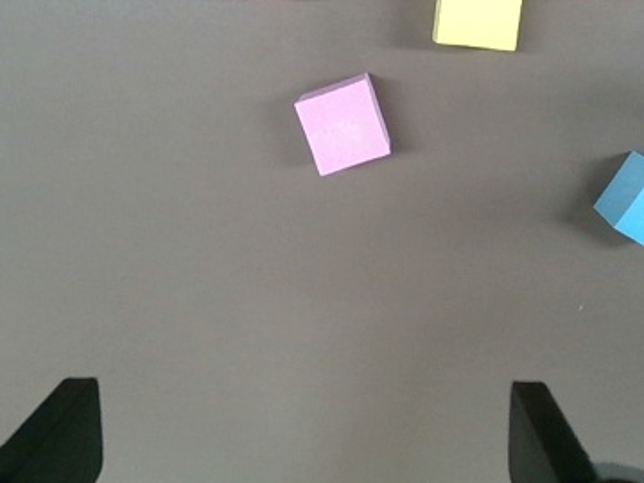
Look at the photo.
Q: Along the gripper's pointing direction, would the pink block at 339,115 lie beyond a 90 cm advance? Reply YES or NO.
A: NO
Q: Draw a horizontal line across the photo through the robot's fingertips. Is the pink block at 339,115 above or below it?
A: above
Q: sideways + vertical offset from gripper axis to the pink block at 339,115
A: right 0.3 cm / up 6.2 cm
